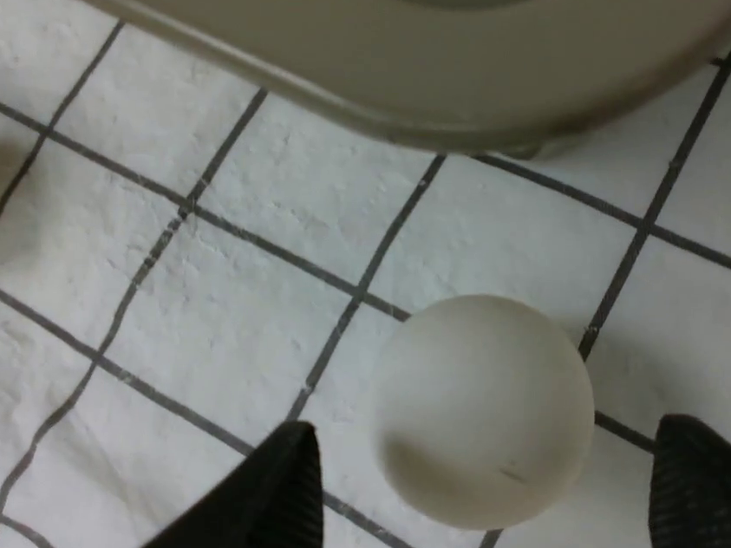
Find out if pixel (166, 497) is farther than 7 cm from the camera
Yes.
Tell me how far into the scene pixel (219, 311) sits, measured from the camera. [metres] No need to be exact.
Roughly 0.18 m.
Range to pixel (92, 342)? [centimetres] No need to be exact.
Roughly 19 cm.
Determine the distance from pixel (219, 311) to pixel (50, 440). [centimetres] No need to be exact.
Roughly 5 cm.
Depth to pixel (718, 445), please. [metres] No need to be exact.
Roughly 0.10 m.
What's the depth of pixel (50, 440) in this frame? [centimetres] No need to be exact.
Roughly 18 cm.
